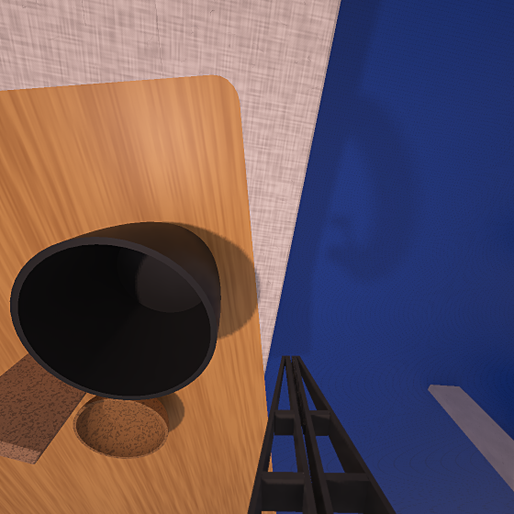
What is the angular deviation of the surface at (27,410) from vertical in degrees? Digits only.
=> 0
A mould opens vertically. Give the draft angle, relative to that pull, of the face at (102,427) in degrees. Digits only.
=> 42
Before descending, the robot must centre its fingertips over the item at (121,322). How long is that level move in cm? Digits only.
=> 9
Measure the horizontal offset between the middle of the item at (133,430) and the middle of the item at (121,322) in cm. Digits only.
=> 17
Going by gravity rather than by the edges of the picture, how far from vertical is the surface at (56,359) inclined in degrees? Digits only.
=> 1
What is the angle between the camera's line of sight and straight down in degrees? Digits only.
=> 21
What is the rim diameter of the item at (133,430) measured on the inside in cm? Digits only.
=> 8
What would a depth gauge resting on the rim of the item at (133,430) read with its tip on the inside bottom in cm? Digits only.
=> 2
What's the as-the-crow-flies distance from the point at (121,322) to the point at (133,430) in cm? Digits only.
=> 16
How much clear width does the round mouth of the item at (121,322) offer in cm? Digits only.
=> 10
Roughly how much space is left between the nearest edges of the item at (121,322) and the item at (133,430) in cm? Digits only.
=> 8
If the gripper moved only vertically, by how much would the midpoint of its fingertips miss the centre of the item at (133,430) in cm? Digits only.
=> 22
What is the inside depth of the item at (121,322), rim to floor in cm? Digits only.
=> 8
